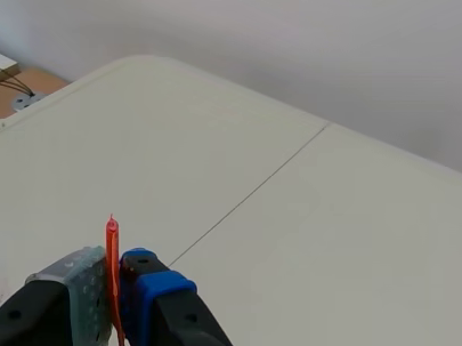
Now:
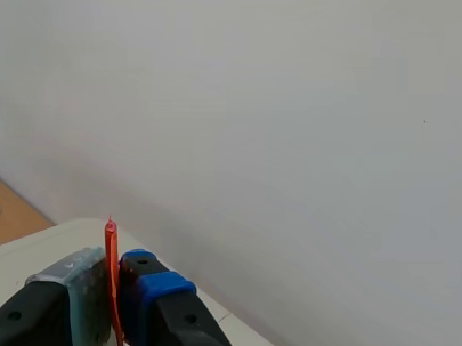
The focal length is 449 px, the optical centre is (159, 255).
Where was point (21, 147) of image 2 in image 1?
[50, 20]
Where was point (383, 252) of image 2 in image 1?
out of view
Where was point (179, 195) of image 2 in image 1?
[240, 4]
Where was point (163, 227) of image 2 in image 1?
[229, 57]
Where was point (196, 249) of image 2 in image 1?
[275, 71]
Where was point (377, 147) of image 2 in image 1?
out of view
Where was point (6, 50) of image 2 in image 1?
out of view
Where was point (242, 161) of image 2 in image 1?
out of view
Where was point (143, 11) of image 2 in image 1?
out of view
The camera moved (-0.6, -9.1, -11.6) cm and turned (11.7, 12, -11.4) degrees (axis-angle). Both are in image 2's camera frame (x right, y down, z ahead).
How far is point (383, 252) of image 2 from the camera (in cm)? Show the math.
Same point in image 1: out of view, so can't triangulate
Depth by eye ≈ 60.2 cm
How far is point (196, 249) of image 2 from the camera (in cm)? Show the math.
Same point in image 1: (275, 71)
Lens distortion: small
With the camera's turn undone = (275, 71) rotated by (-11.7, -12, 11.4) degrees = (197, 190)
Parallax in y = 190 - 249 = -59 px
Pixels from centre = 190 - 255 = -65 px
Depth = (focal length × move down - pixels from centre × move ahead) / parallax = (449 × (-9.1) - (-65) × (-11.6)) / (-59) = (-4085.9 - 754) / (-59) = -4839.9 / (-59) = 82.0 cm
